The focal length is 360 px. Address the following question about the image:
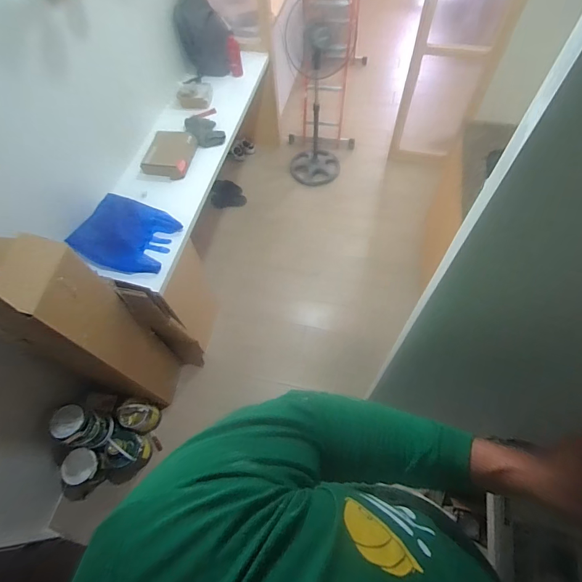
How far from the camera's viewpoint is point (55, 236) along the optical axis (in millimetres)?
1554

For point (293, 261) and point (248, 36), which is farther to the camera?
point (293, 261)

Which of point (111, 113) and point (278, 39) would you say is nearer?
point (111, 113)

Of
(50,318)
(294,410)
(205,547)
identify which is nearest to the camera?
(205,547)

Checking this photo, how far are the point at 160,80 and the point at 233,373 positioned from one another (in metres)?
1.674

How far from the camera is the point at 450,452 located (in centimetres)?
35.3

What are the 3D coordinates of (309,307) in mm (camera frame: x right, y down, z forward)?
(119, 104, 2286)

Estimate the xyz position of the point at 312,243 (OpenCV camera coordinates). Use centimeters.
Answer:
(16.0, -35.4, 270.3)

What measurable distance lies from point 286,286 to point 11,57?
1699 mm

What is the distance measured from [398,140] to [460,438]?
2.498 metres

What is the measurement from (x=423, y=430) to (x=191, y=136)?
1815mm

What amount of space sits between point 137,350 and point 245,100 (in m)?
1.405

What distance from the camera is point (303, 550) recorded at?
213mm

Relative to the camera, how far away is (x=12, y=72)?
1.136m

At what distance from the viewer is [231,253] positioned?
2.582 meters

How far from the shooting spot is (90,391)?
1.490 meters

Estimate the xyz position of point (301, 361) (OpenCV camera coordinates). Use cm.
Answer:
(5.9, 41.1, 209.8)

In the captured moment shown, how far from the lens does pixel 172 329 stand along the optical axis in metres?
1.639

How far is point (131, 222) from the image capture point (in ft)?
4.943

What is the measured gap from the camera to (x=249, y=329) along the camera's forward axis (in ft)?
7.381

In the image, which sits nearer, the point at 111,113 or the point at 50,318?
the point at 50,318

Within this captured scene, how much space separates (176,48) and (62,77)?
80.1cm

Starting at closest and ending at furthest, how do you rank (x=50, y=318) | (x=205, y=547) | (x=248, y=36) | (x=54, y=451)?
(x=205, y=547), (x=50, y=318), (x=54, y=451), (x=248, y=36)
